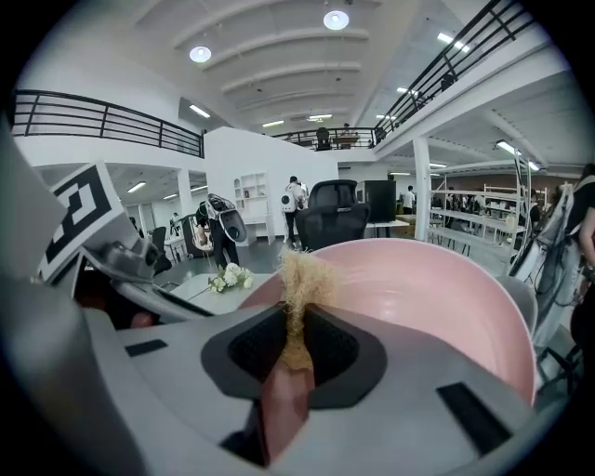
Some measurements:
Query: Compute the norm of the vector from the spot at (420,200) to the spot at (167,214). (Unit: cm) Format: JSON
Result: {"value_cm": 710.3}
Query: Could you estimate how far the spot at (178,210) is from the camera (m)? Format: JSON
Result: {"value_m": 3.626}
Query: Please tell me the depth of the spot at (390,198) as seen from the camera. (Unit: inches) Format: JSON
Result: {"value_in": 52.2}
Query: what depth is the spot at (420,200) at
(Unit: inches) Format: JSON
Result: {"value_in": 95.1}
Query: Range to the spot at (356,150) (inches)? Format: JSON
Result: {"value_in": 160.9}
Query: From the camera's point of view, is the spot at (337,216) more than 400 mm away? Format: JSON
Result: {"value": true}
